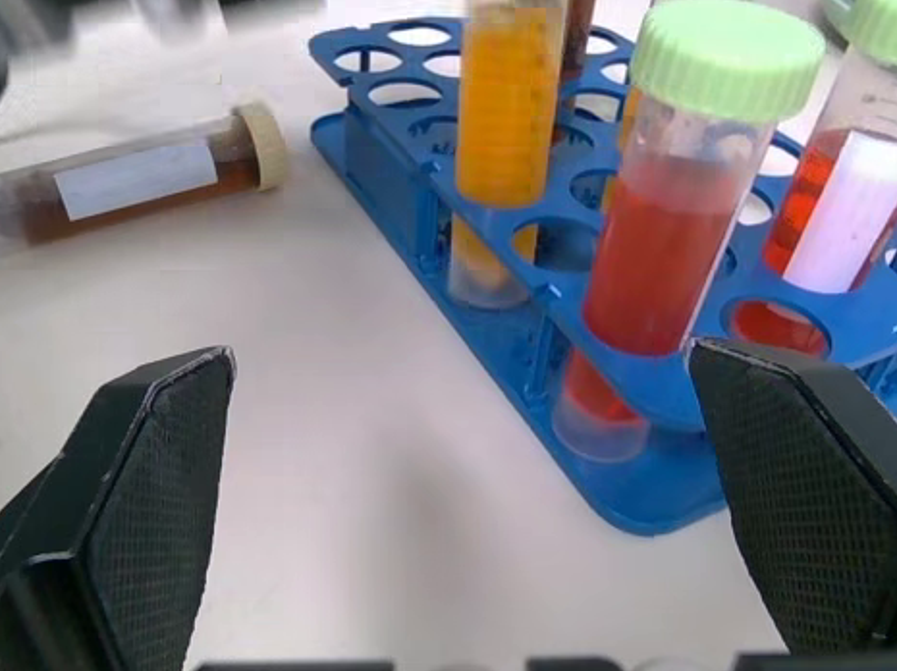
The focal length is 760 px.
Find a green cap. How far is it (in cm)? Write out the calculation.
Pixel: (722, 58)
Opposite edges: (639, 38), (812, 78)
Apparent size = √((812 - 639)² + (78 - 38)²) = 178 px
Physical size ≈ 3.2 cm
Distance from the camera = focal length · physical size / apparent size = 760 · 3.2 / 178 = 13.7 cm
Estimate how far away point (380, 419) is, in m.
0.223
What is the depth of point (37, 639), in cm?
6.1
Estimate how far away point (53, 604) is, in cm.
6.1
